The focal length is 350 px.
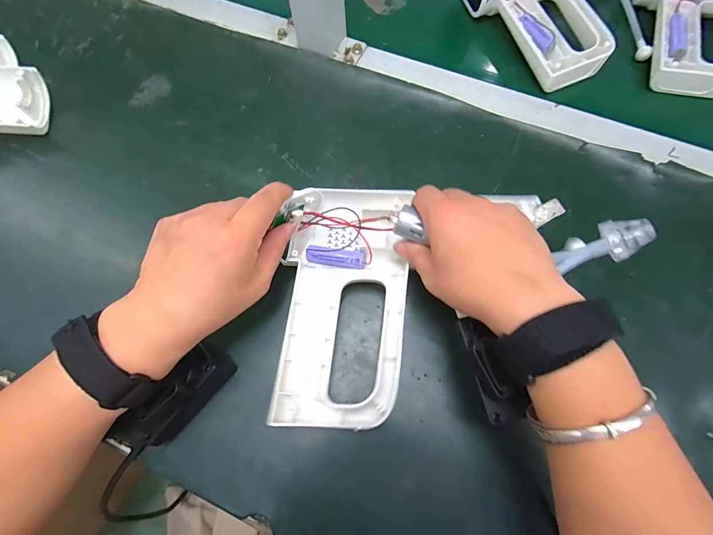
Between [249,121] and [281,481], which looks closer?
[281,481]

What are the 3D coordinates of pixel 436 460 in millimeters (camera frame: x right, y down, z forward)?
(59, 142, 260)

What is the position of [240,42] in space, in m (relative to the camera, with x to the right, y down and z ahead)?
(-0.131, -0.254, 0.398)

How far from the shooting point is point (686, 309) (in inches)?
11.25

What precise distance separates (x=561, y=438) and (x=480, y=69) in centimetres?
37.7

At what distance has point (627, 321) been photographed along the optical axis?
0.935 ft

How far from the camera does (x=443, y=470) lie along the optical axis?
0.848ft

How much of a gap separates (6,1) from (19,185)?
296 millimetres

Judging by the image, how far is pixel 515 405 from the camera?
224mm

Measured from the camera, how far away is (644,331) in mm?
283

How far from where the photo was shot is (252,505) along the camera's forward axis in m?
0.247

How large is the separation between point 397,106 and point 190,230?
249 mm

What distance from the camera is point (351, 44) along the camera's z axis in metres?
0.386

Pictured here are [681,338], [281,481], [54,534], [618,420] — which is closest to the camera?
[618,420]

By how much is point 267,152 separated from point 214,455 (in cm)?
26.7

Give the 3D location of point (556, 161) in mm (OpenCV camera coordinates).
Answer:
(189, -100, 333)

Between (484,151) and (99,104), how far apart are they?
1.335ft

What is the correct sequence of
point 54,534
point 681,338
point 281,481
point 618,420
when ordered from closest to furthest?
point 618,420 → point 281,481 → point 681,338 → point 54,534

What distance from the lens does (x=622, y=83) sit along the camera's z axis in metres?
0.402

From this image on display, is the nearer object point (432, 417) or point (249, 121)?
point (432, 417)

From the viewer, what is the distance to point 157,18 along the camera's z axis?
16.09 inches

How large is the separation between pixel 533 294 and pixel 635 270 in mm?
181

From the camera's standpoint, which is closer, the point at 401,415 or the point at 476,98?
the point at 401,415
